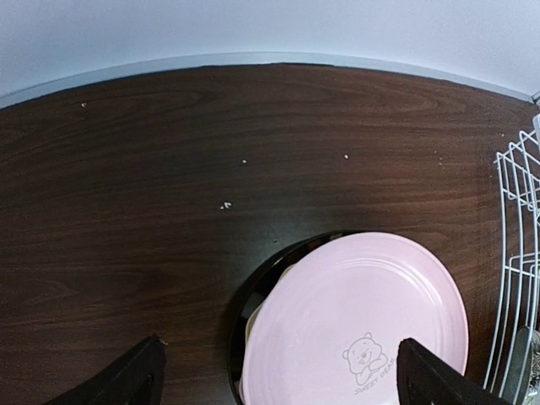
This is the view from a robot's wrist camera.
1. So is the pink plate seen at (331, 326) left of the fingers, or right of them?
Right.
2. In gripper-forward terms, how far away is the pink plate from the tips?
~0.081 m.
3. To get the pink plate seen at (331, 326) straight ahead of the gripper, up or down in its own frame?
Down.
